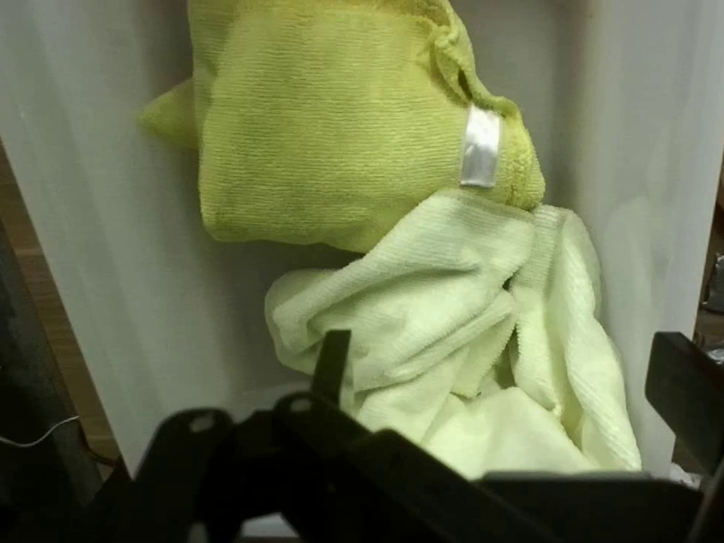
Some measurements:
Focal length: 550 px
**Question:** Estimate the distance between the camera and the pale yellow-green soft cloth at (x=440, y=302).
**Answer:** Roughly 27.2 centimeters.

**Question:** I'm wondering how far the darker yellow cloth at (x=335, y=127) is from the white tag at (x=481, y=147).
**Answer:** The distance is about 6.8 centimeters.

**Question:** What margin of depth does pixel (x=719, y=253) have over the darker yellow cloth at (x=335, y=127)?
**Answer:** My estimate is 30.9 centimeters.

